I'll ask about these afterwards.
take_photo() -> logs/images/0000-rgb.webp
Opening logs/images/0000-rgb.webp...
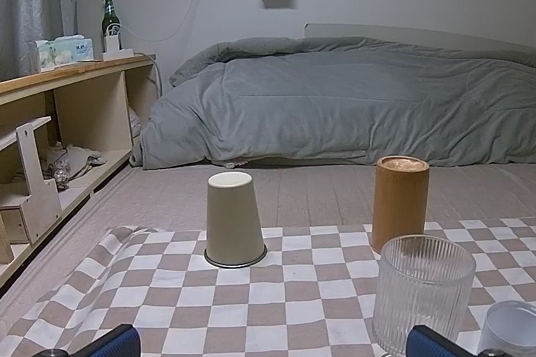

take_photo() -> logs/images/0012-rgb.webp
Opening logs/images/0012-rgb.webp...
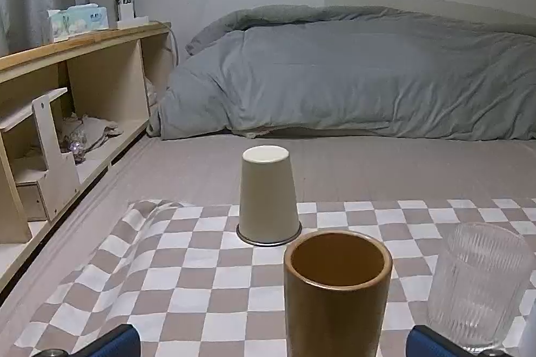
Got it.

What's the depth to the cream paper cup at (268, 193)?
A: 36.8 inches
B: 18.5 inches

B

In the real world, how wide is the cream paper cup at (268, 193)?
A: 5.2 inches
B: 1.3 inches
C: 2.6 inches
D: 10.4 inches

C

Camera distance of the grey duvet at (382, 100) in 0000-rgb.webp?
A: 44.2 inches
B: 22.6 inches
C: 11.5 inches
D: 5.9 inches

A

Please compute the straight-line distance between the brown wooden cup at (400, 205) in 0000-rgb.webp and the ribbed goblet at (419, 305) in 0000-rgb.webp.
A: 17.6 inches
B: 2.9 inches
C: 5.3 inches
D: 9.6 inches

D

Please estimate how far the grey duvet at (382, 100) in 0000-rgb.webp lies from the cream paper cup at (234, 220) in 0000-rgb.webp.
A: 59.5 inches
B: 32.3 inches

B

